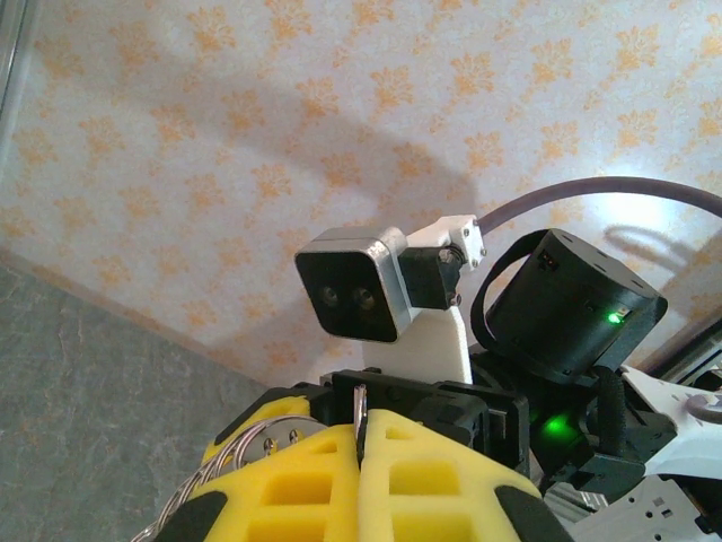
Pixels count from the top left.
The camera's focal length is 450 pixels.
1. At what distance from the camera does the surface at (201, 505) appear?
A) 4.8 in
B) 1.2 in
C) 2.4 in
C
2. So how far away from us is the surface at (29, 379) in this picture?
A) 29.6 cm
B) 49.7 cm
B
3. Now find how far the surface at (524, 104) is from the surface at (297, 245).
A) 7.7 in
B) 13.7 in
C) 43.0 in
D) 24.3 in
B
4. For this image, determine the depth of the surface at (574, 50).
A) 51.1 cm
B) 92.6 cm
A
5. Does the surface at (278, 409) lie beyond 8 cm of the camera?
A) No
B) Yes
B
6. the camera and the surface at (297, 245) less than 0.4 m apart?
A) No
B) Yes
A
